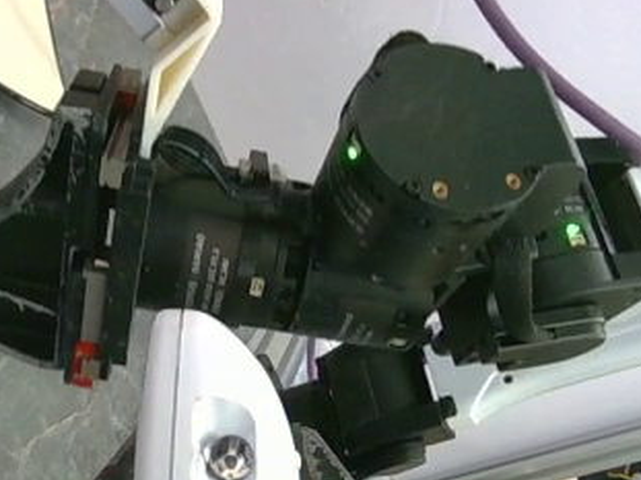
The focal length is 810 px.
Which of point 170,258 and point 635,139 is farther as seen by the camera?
point 635,139

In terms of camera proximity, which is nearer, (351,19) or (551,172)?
(551,172)

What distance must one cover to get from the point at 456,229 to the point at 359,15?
1.884 feet

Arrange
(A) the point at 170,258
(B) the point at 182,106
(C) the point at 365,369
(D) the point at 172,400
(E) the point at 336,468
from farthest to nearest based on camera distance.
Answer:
(B) the point at 182,106, (C) the point at 365,369, (A) the point at 170,258, (E) the point at 336,468, (D) the point at 172,400

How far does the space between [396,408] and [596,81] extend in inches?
16.15

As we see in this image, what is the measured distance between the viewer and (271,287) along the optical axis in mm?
280

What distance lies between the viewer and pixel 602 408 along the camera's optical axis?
0.866 metres

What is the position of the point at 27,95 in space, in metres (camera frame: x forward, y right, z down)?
(0.434, -0.158, -0.078)

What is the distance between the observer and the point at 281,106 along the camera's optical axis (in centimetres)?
79.2

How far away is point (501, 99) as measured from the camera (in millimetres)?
237

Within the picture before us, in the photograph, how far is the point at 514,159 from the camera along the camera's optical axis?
0.753 ft

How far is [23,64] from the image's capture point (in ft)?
1.468

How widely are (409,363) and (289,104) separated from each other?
36.4cm

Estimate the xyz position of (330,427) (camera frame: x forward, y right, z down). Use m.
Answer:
(0.523, 0.007, 0.123)

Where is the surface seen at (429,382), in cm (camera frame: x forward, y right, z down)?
(49.9, 6.7, 8.8)

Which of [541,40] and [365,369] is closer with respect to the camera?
[365,369]

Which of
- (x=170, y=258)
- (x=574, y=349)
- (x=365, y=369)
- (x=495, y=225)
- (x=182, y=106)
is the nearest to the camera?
(x=495, y=225)

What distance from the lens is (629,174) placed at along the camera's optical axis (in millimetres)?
330

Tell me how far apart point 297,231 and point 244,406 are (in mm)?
188

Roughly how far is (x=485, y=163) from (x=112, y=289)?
124 mm

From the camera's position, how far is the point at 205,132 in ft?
2.474

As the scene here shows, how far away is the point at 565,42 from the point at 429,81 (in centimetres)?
56.9

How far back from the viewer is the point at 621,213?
323mm
